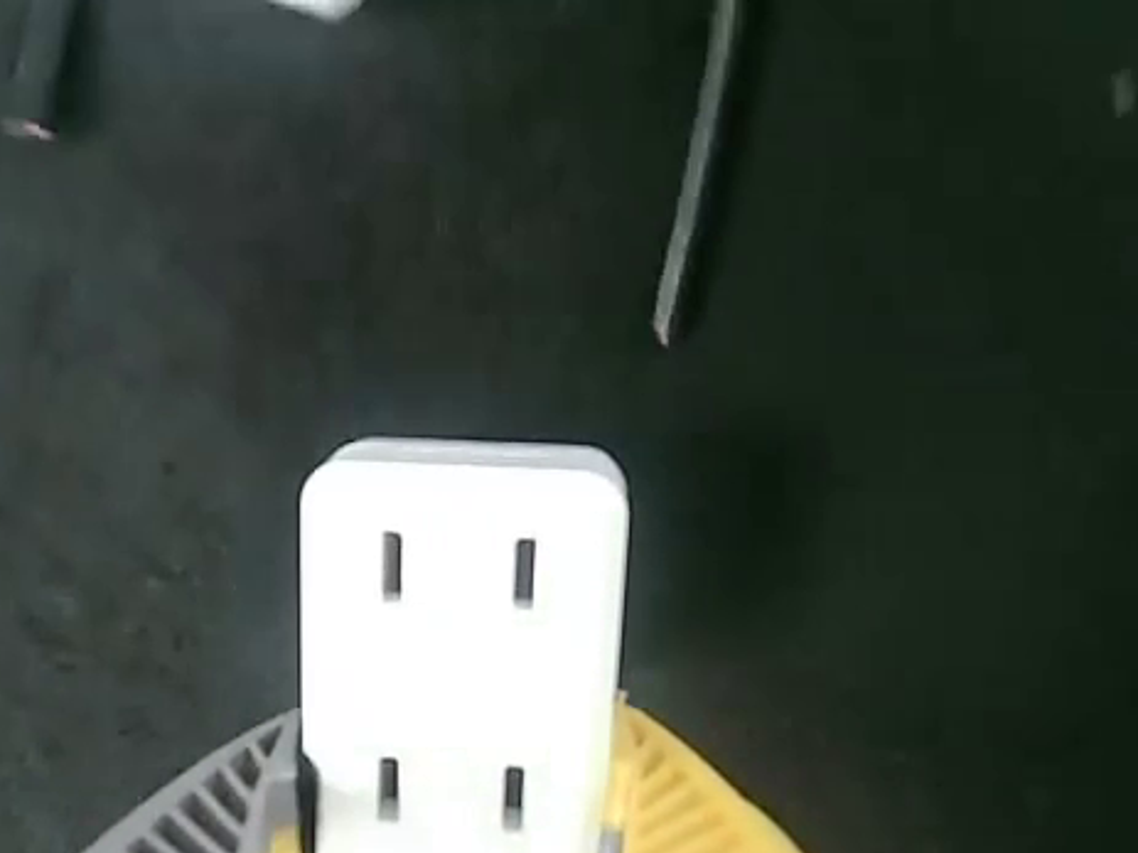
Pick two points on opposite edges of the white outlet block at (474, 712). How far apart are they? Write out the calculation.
Physical size ~ 3.0 cm
Edges: (304, 708), (611, 717)
Apparent size = sqrt((611 - 304)**2 + (717 - 708)**2) = 307 px
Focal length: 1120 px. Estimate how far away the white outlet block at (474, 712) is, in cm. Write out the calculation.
Depth = focal length * physical size / apparent size = 1120 * 3.0 / 307 = 10.9 cm
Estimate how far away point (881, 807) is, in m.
0.139
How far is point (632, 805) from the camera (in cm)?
10.9
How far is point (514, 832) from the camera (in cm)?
11.0
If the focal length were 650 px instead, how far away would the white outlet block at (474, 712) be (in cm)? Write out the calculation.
Depth = focal length * physical size / apparent size = 650 * 3.0 / 307 = 6.4 cm
